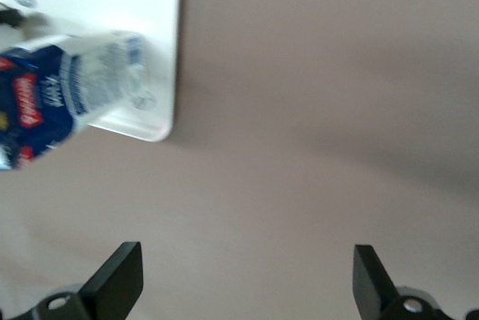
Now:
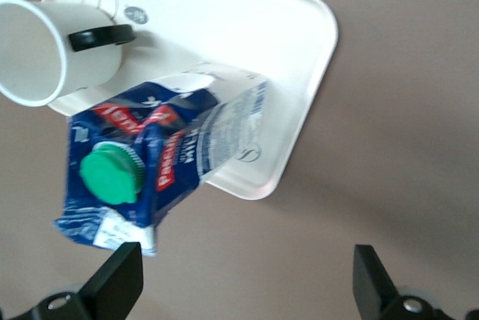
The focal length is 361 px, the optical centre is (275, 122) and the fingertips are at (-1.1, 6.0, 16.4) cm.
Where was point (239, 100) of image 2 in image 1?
[103, 53]
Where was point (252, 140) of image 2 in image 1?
[140, 88]
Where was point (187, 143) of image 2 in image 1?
[46, 89]
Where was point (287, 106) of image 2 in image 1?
[163, 56]
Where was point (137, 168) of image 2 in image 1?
out of view
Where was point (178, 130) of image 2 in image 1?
[20, 76]
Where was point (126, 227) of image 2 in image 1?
out of view
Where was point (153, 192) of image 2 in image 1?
out of view
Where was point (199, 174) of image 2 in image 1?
[71, 115]
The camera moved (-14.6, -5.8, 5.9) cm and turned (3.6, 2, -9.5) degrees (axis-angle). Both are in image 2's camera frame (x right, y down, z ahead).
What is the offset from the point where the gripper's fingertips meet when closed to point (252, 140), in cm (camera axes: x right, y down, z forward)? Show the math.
Same point in image 1: (140, 88)
Lens distortion: small
Corrected for the turn = (140, 88) rotated by (-3.6, -2, 9.5) degrees = (132, 87)
Disparity in x = 132 - 252 = -120 px
Pixels from centre = 132 - 275 = -143 px
Depth = (focal length × move right - pixels from centre × move ahead) / disparity = (361 × (-14.6) - (-143) × 5.9) / (-120) = (-5270.6 - (-843.7)) / (-120) = -4426.9 / (-120) = 36.9 cm
Right of the camera = (x - centre x) × depth / focal length = (252 - 275) × 36.9 / 361 = -2.4 cm
Down from the camera = (y - centre y) × depth / focal length = (140 - 122) × 36.9 / 361 = 1.8 cm
From the fingertips = (right, down, depth) - fingertips = (-2.4, 1.8, 36.9) - (-1.1, 6.0, 16.4) = (-1.3, -4.2, 20.5) cm
Is that point where the fingertips would close? no
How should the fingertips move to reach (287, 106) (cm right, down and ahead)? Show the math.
Same point in image 1: (163, 56)
Lens distortion: small
Corrected for the turn = (163, 56) rotated by (-3.6, -2, 9.5) degrees = (161, 60)
Disparity in x = 161 - 287 = -126 px
Pixels from centre = 161 - 275 = -114 px
Depth = (focal length × move right - pixels from centre × move ahead) / disparity = (361 × (-14.6) - (-114) × 5.9) / (-126) = (-5270.6 - (-672.6)) / (-126) = -4598 / (-126) = 36.5 cm
Right of the camera = (x - centre x) × depth / focal length = (287 - 275) × 36.5 / 361 = 1.2 cm
Down from the camera = (y - centre y) × depth / focal length = (106 - 122) × 36.5 / 361 = -1.6 cm
From the fingertips = (right, down, depth) - fingertips = (1.2, -1.6, 36.5) - (-1.1, 6.0, 16.4) = (2.3, -7.6, 20.1) cm
Is that point where the fingertips would close? no
